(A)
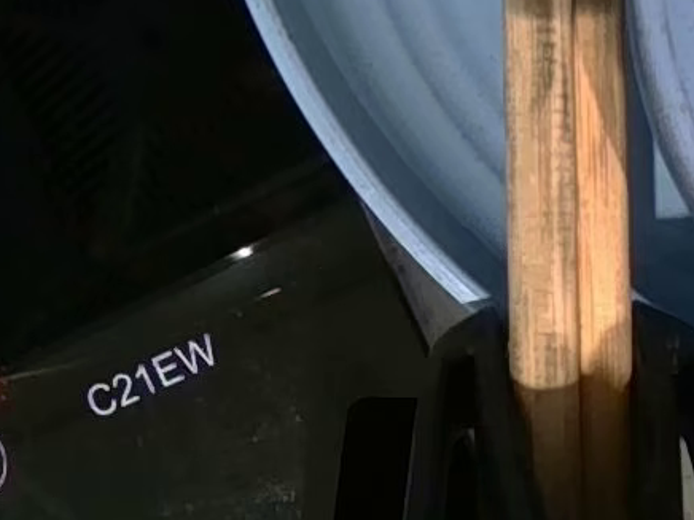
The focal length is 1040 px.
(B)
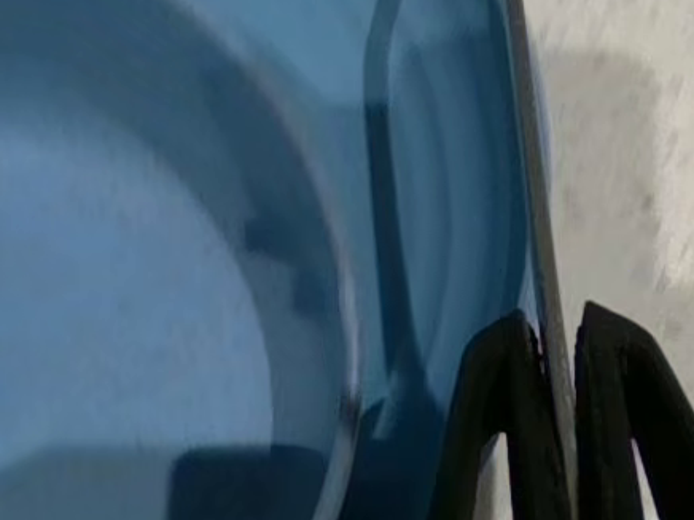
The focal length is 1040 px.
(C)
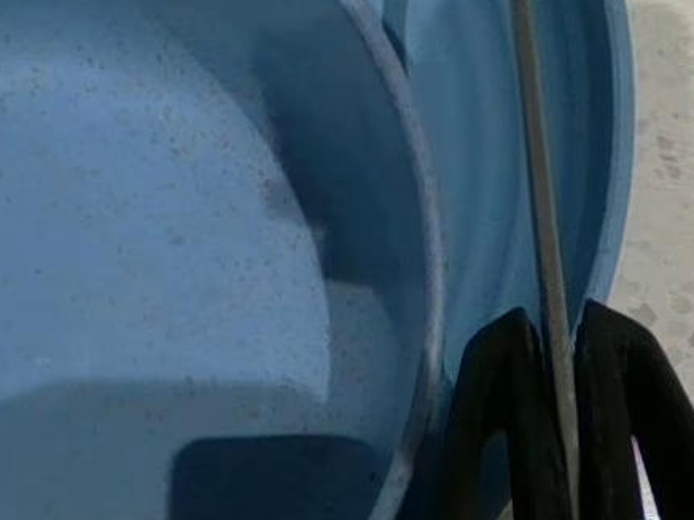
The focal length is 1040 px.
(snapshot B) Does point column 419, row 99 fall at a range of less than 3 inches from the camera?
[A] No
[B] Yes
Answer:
[A]
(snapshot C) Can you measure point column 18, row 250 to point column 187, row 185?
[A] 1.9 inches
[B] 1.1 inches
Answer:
[B]
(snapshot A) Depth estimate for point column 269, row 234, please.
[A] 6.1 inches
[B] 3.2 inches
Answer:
[A]
